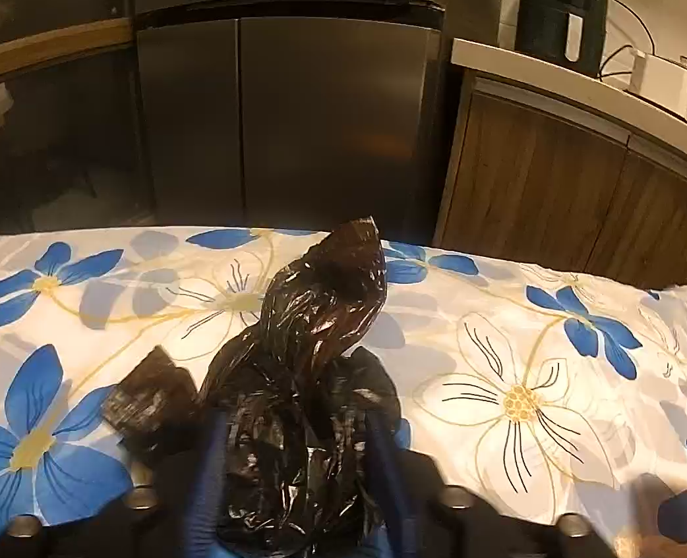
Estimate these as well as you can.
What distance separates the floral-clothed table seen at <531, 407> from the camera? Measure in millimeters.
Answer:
About 167 mm.
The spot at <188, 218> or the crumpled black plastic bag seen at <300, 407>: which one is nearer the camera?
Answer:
That's the crumpled black plastic bag seen at <300, 407>.
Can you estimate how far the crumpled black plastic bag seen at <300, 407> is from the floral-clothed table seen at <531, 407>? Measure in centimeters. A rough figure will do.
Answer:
About 12 cm.
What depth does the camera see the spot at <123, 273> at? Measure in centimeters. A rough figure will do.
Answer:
Depth: 22 cm.
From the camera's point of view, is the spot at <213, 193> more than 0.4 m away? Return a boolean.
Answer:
True
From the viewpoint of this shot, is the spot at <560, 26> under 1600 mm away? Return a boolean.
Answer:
True
